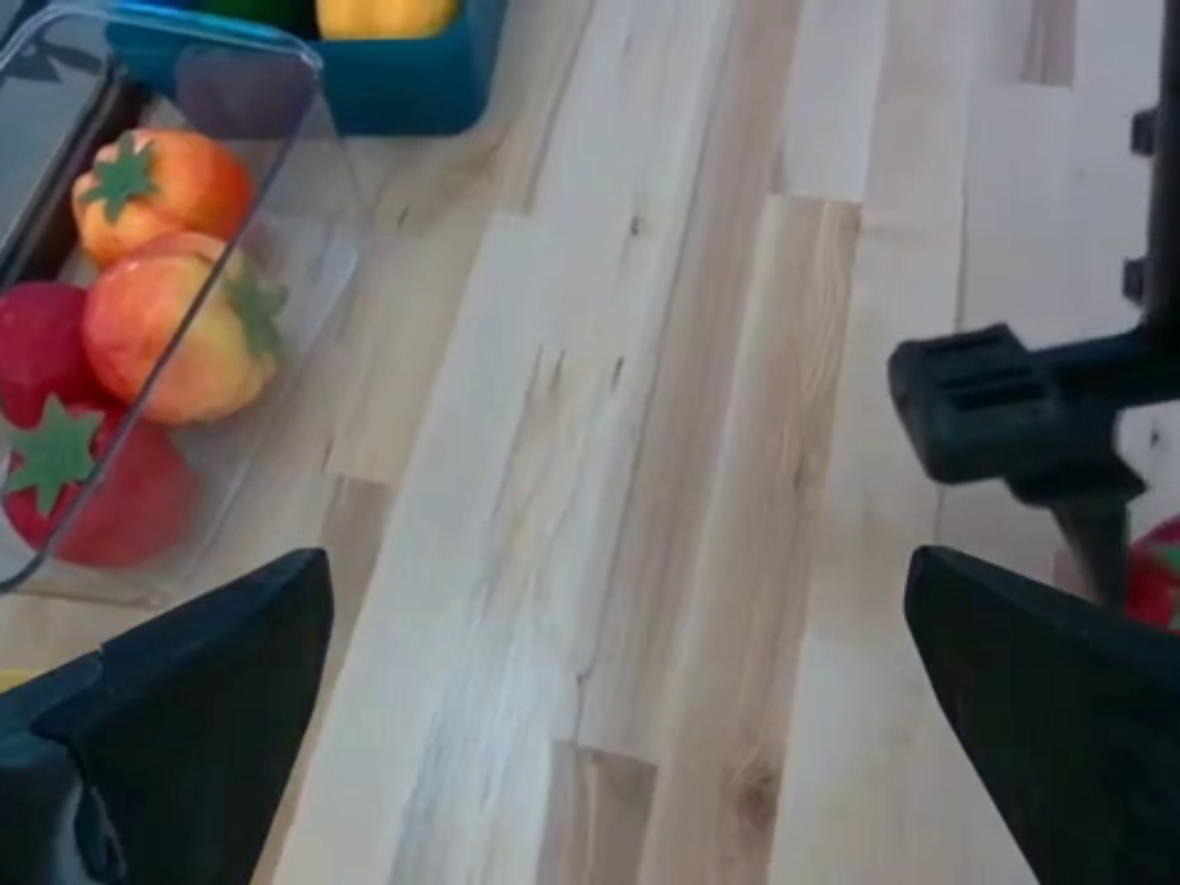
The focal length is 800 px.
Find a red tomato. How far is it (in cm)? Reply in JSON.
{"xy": [126, 527], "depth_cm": 31.0}
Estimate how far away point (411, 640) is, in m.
0.32
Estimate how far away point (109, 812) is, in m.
0.06
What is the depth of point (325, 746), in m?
0.31
